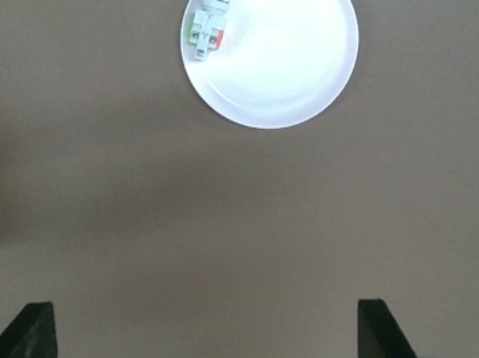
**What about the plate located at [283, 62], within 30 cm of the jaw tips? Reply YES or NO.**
NO

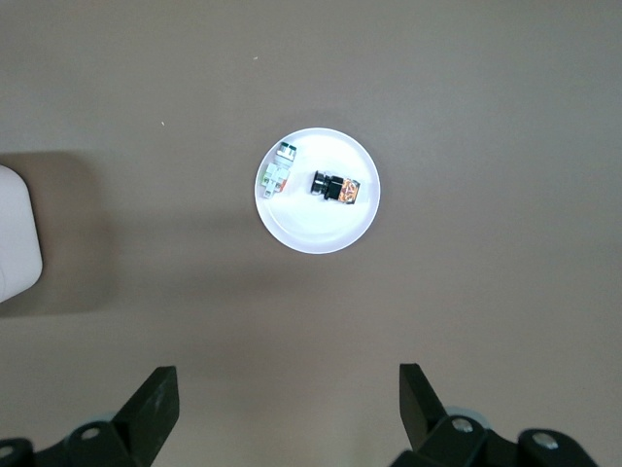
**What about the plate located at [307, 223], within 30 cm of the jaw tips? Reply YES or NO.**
NO

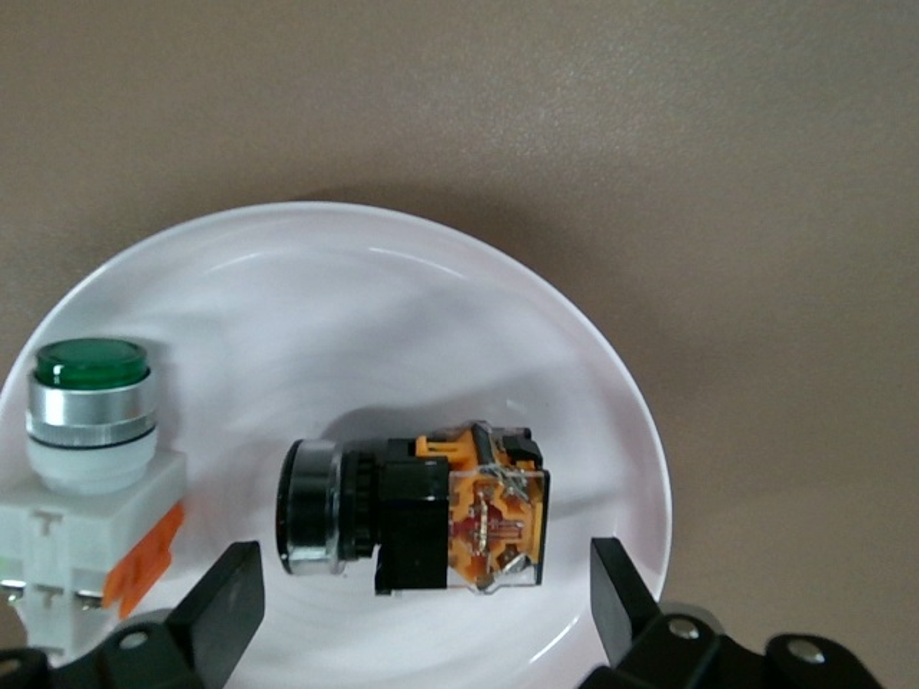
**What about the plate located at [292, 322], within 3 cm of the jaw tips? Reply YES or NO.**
NO

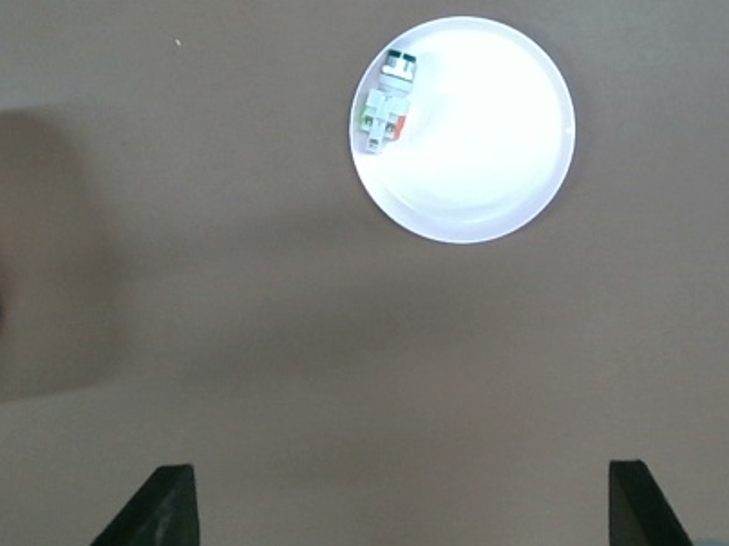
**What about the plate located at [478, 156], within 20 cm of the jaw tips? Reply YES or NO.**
NO

